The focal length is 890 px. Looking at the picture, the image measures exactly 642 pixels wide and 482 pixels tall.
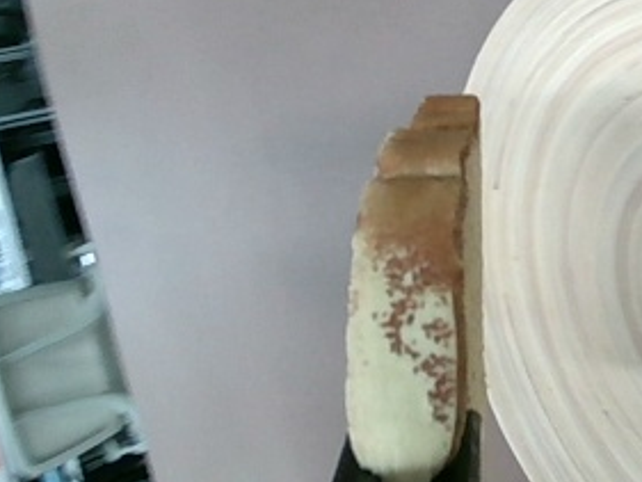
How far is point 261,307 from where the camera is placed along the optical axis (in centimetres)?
81.2

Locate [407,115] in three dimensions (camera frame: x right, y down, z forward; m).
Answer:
(0.050, -0.073, 0.509)

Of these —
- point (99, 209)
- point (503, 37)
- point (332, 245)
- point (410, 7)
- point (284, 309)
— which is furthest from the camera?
point (99, 209)

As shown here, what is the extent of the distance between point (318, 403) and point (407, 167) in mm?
615

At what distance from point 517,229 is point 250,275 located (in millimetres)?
458

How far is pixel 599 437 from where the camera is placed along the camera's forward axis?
387mm

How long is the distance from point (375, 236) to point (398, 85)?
0.379 meters

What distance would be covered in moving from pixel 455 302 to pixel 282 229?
1.950 ft

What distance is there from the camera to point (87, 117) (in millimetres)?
1198

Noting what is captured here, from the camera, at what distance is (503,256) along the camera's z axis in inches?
15.69

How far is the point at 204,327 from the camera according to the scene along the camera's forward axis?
985 mm

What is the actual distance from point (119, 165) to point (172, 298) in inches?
7.12

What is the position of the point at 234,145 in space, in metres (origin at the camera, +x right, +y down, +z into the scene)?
(-0.071, -0.083, 0.769)

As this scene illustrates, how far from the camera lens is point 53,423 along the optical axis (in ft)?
7.383

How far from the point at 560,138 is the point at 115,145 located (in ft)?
2.759

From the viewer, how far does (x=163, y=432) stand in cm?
128.9

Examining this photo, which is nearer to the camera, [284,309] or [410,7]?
[410,7]

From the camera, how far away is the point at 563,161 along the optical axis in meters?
0.355

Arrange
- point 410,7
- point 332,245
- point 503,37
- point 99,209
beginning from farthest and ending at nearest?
point 99,209, point 332,245, point 410,7, point 503,37

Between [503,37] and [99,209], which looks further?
[99,209]

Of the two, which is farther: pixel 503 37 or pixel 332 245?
pixel 332 245

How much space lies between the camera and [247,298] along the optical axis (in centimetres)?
84.3

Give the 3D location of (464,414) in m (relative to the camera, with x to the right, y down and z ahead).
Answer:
(0.022, 0.026, 0.138)
